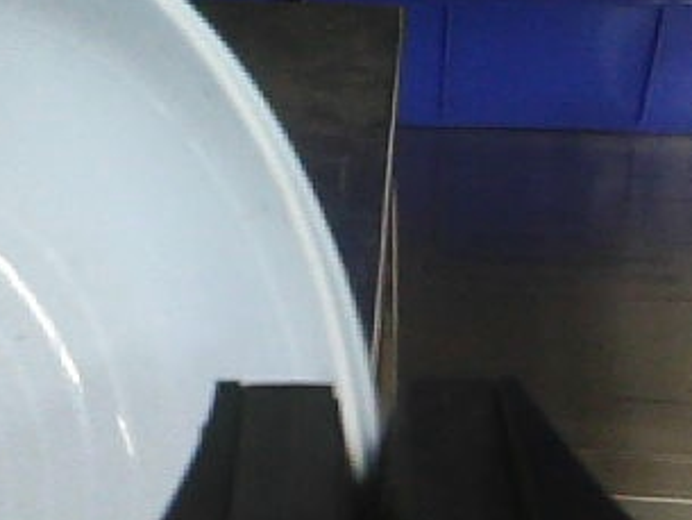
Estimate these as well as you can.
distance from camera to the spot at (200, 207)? About 154 mm
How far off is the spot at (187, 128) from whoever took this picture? About 152 mm
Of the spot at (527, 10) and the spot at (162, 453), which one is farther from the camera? The spot at (527, 10)
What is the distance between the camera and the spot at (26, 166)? About 169 mm
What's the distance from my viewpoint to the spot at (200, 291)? About 155 mm
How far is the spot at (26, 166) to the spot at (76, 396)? About 35 mm
